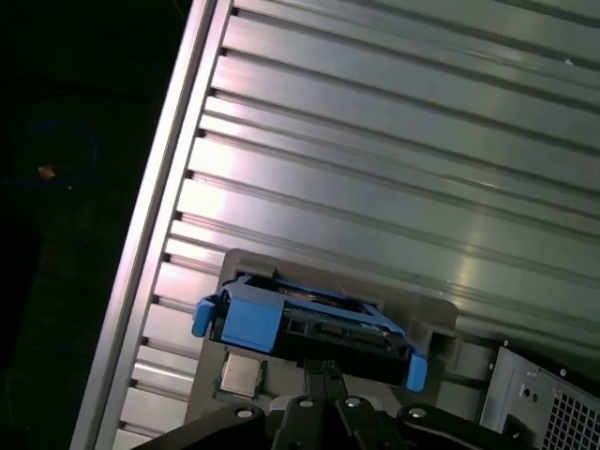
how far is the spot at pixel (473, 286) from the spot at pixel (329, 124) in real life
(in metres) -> Around 0.200 metres.
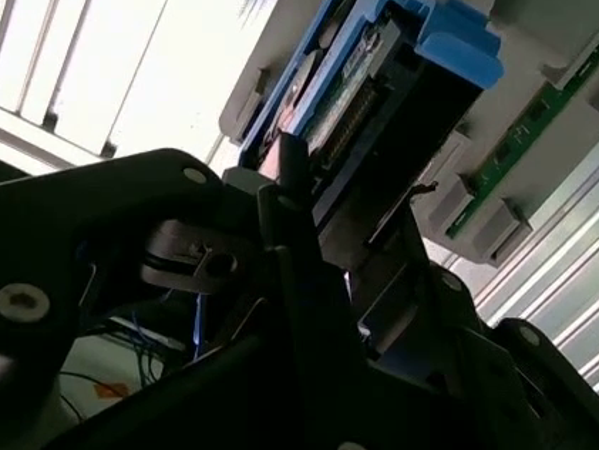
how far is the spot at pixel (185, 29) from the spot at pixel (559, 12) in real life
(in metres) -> Around 0.211 metres.
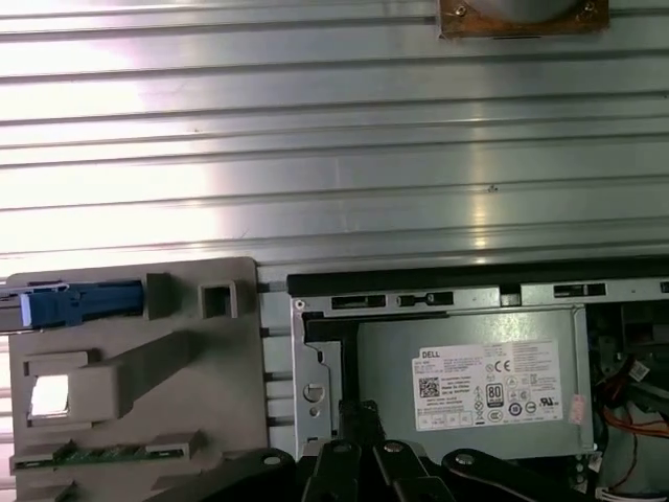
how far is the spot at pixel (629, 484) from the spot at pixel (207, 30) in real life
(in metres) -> Around 0.531 metres.
